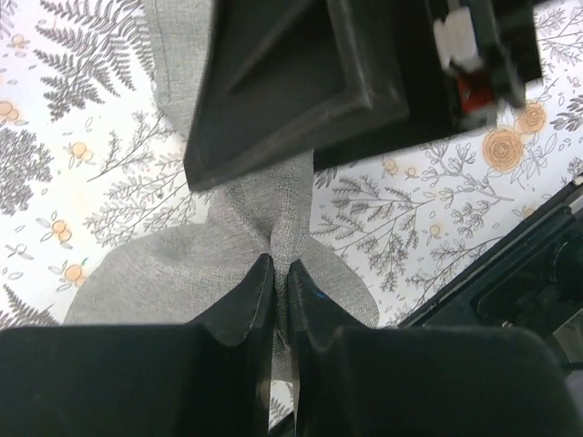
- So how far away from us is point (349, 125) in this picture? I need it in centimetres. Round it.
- 8 centimetres, roughly.
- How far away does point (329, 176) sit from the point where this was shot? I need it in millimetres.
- About 296 millimetres from the camera.
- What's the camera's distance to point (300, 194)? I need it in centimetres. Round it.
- It's about 14 centimetres away.
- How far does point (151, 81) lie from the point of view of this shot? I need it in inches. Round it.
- That's 11 inches.
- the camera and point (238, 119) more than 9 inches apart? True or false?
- false
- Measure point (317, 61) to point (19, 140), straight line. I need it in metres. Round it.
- Close to 0.28 metres.
